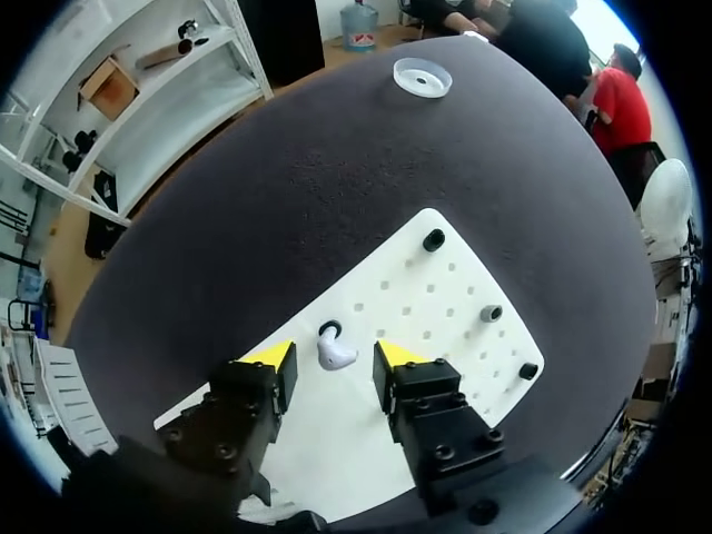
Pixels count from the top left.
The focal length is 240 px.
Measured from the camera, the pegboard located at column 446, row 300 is 13.4cm away.
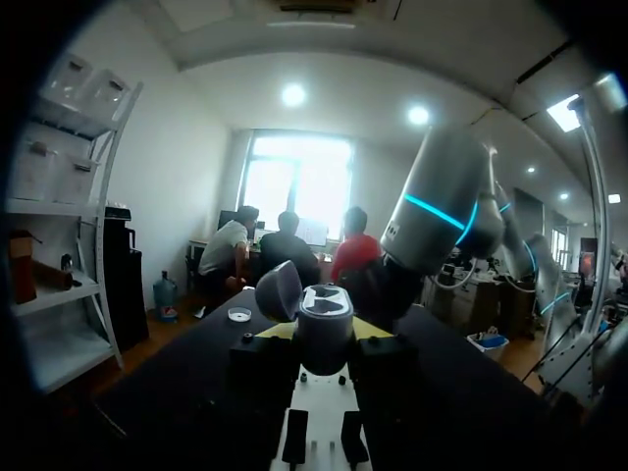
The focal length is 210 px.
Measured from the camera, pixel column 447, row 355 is 34.3cm away.
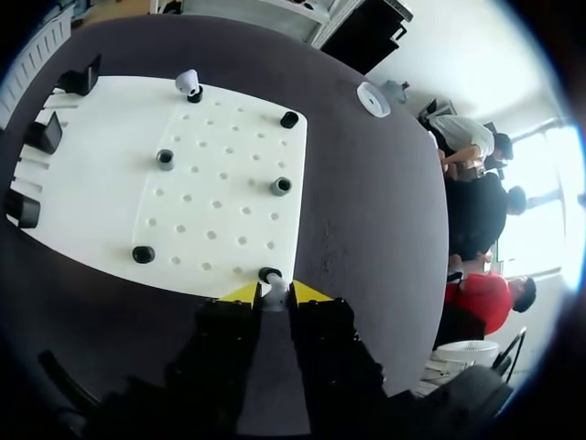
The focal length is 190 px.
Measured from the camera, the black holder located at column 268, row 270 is 12.2cm away.
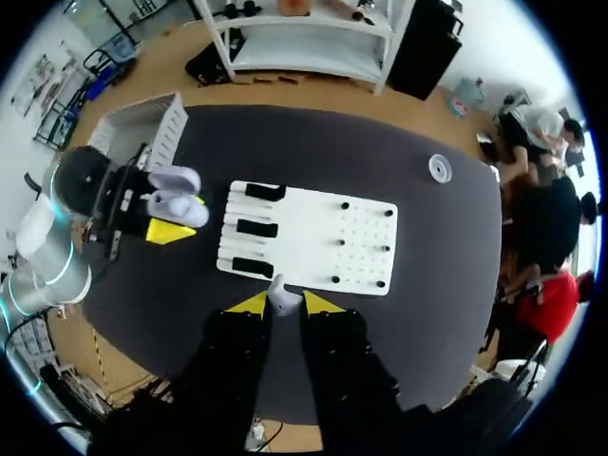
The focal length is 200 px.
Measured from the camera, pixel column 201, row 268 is 32.6cm away.
